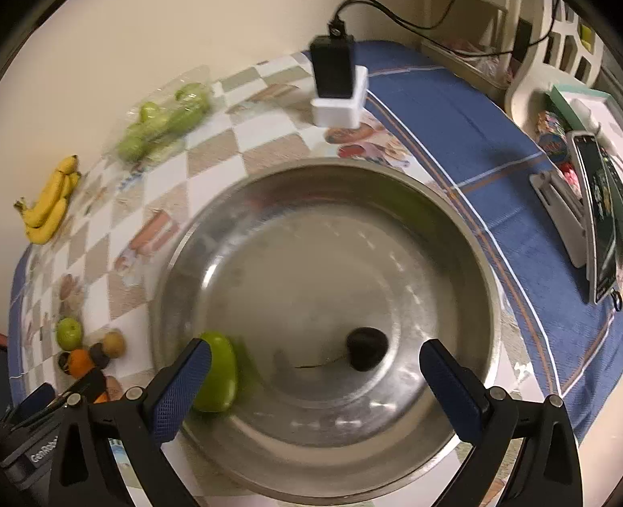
> quick q: the spot at (285,480) farther from cam than the spot at (272,221)?
no
> In three-dimensional space, how far apart are the spot at (419,269) and the spot at (272,221) in centimeters?
12 centimeters
> Is the spot at (419,269) or the spot at (177,193) the nearer one?
the spot at (419,269)
